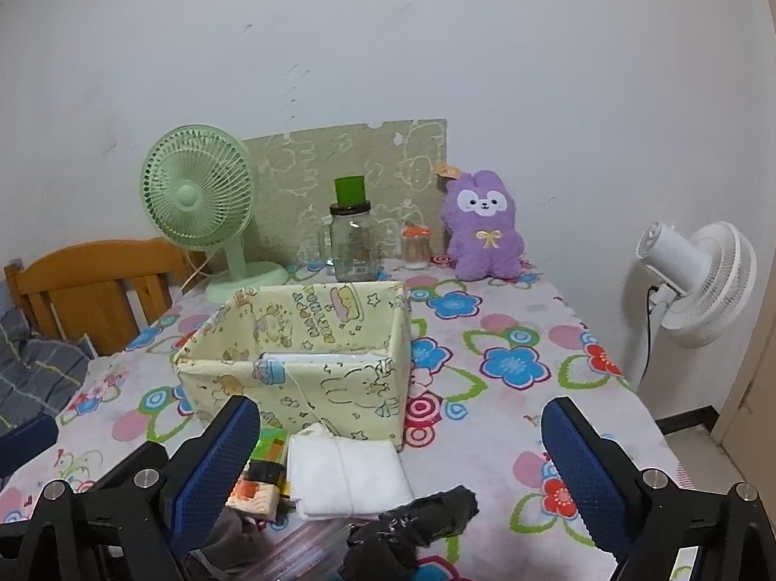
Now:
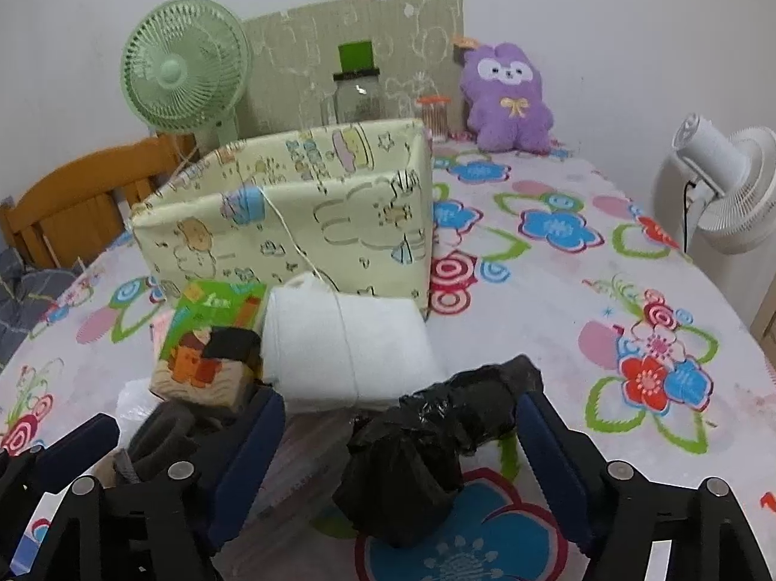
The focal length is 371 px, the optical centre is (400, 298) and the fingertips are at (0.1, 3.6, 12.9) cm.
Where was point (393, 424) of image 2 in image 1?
[374, 531]
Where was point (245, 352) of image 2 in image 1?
[275, 478]
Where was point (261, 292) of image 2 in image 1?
[284, 436]
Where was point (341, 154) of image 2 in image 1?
[337, 308]
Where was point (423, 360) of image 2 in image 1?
[396, 485]
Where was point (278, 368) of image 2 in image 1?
[300, 493]
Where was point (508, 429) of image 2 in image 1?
[449, 532]
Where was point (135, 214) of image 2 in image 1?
[180, 361]
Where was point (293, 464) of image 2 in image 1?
[311, 551]
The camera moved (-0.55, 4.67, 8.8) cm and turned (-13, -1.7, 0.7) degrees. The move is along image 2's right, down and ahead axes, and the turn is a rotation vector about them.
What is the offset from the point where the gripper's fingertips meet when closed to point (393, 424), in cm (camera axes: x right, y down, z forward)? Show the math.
In image 1: (374, 531)
Lens distortion: too large to triangulate
Estimated depth ≈ 12.0 cm
Right of the camera ≈ -0.2 cm
Down from the camera ≈ 4.3 cm
From the fingertips = (right, down, depth) - fingertips = (-0.2, 4.3, 12.0) - (0.1, 3.6, 12.9) = (-0.3, 0.7, -0.9) cm
Between the fingers? yes
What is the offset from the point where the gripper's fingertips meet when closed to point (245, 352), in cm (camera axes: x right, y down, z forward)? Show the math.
In image 1: (275, 478)
Lens distortion: too large to triangulate
Estimated depth ≈ 16.4 cm
Right of the camera ≈ -7.4 cm
Down from the camera ≈ 2.6 cm
From the fingertips = (right, down, depth) - fingertips = (-7.4, 2.6, 16.4) - (0.1, 3.6, 12.9) = (-7.5, -1.0, 3.5) cm
Between the fingers? no
